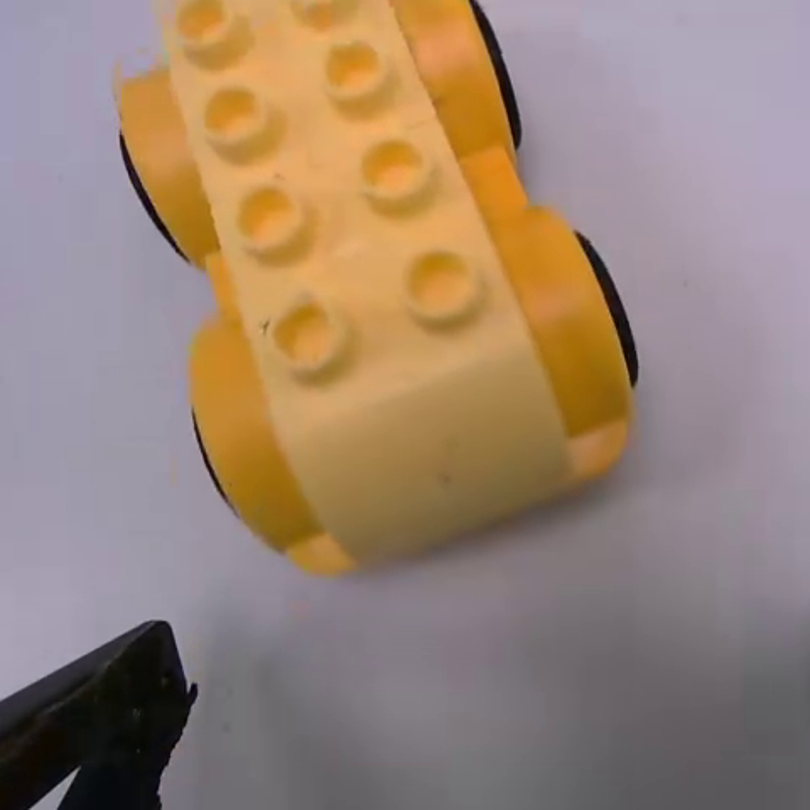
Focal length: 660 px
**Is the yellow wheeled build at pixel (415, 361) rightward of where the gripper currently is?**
No.

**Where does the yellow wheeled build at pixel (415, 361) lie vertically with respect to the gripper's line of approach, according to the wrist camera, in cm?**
Approximately 4.5 cm up.

